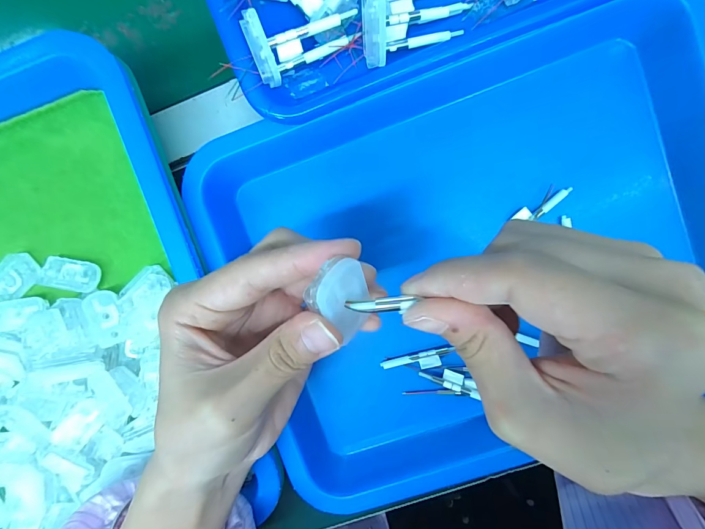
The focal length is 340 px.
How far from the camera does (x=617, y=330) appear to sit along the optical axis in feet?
0.27

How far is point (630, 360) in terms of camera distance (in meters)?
0.08

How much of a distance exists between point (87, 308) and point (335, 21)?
24.0cm

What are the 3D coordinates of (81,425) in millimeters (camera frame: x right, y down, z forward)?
(-184, 110, 236)

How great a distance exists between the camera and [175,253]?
215 mm

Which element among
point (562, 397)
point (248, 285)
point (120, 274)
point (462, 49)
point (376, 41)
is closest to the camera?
point (562, 397)

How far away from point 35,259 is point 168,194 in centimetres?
12.3

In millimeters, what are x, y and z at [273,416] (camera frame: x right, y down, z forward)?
(-37, 72, 162)

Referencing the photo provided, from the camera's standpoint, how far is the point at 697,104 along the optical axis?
202mm

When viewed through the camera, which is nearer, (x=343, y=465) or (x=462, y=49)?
(x=462, y=49)

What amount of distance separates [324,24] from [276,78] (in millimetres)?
43

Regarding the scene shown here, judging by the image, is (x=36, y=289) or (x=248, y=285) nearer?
(x=248, y=285)

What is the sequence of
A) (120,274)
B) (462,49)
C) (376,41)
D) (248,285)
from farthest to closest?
(120,274) → (462,49) → (376,41) → (248,285)

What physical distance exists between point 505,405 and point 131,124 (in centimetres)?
24.4

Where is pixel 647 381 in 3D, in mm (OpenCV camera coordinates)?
(71, 28, 80)

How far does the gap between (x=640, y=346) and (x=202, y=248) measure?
0.22 m

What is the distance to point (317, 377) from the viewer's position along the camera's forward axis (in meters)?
0.26

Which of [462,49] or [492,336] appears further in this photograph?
[462,49]

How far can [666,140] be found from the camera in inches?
8.66

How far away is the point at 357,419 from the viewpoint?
26.0 cm

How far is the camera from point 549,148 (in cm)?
24.3

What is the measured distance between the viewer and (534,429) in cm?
10.4

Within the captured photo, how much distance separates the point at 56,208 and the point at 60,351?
0.10 meters
